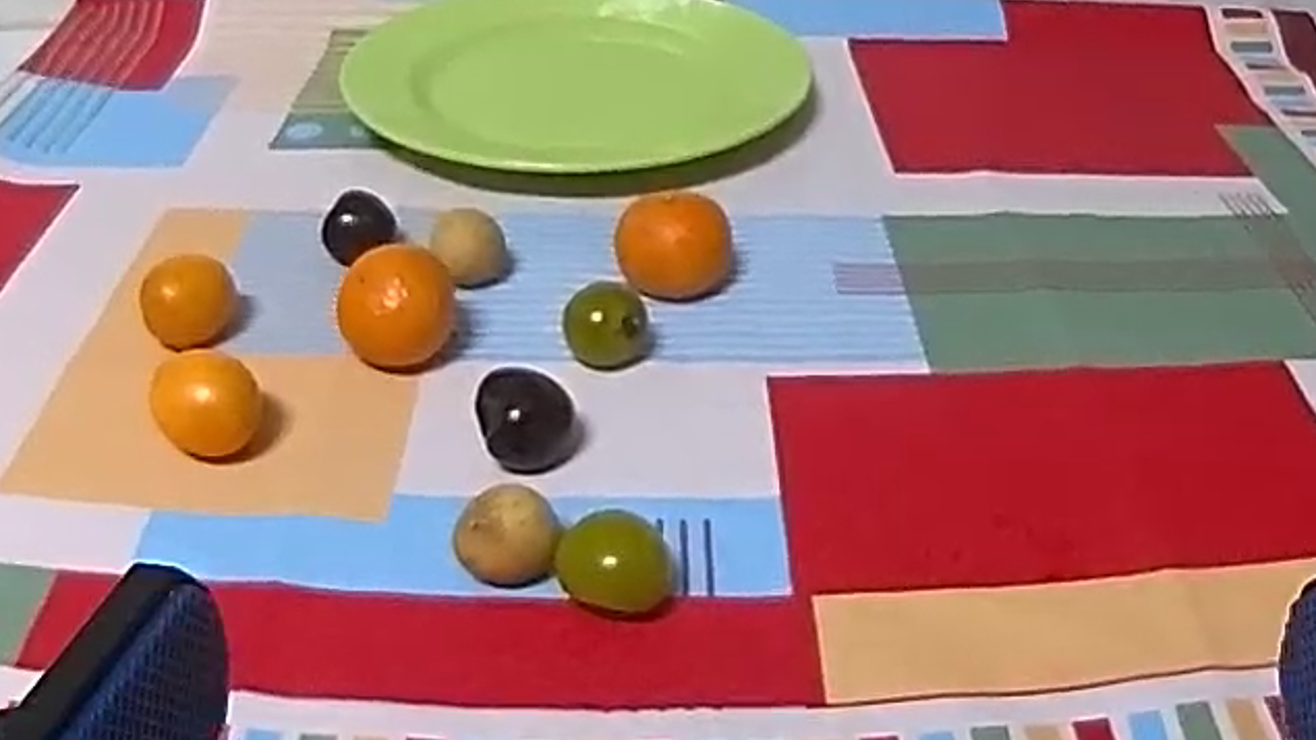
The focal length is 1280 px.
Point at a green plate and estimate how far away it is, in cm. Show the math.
Pixel: (577, 77)
Edges: (342, 78), (811, 78)
Span in the image = 811 - 342 = 469 px
Physical span ≈ 21.9 cm
Distance = focal length * physical span / span in the image = 1280 * 21.9 / 469 = 59.8 cm
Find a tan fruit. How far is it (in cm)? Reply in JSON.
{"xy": [469, 247], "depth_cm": 44.4}
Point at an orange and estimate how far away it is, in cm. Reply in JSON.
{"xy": [674, 247], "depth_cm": 44.1}
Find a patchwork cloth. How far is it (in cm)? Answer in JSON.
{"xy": [1070, 488], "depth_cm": 37.1}
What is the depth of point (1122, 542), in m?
0.35
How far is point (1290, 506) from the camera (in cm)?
36.4
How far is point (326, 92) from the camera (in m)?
0.60
